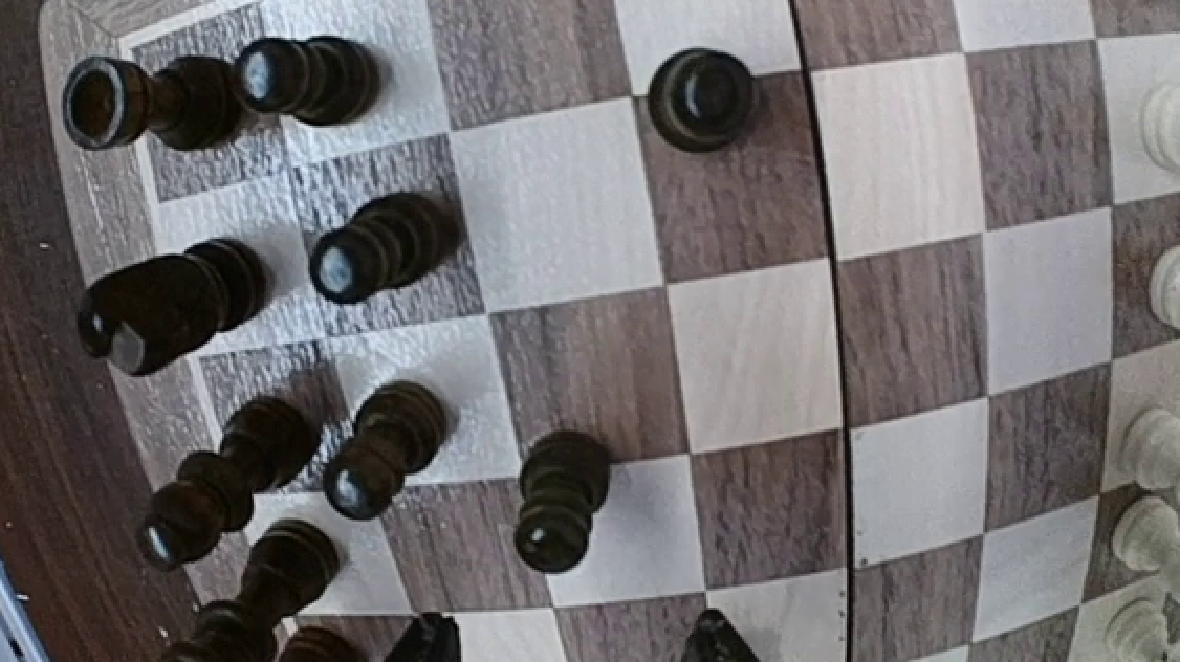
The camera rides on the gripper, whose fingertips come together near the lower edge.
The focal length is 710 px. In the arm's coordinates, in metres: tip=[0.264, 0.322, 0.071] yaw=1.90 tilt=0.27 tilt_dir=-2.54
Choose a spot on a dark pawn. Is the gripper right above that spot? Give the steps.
Dark pawn: pixel (562, 478)
Spot straight below the gripper: (581, 532)
Error right in the picture ≈ -0.002 m
Error up in the picture ≈ 0.019 m
Picture right, in the arm's axes = (cos(yaw), sin(yaw)) = (cos(1.90), sin(1.90)) = (-0.323, 0.946)
Picture up, in the arm's axes = (-sin(yaw), cos(yaw)) = (-0.946, -0.323)
Move = error right × picture right + error up × picture up = -0.002 × (-0.323, 0.946) + 0.019 × (-0.946, -0.323) = (-0.017, -0.008) m
New position = tip + move = (0.264, 0.322) + (-0.017, -0.008) = (0.247, 0.314) m
Length of the move = √((-0.017)² + (-0.008)²) = 0.019 m
Lined up (within 0.02 m)? 0.019 < 0.02, so yes
